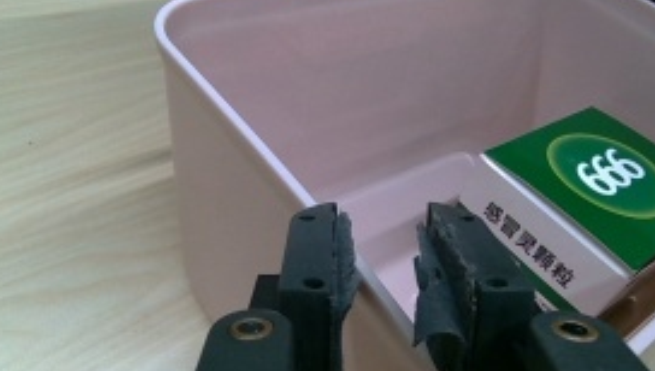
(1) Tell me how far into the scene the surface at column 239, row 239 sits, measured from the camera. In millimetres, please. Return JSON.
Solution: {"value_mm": 162}
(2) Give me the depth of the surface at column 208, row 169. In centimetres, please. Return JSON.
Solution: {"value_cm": 16.3}
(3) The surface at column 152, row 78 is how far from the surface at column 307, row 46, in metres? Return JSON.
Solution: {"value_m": 0.178}
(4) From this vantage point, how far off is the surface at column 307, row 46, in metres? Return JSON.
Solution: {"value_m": 0.216}
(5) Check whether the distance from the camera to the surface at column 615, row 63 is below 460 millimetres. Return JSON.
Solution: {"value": true}
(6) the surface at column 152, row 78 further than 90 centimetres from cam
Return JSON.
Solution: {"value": false}
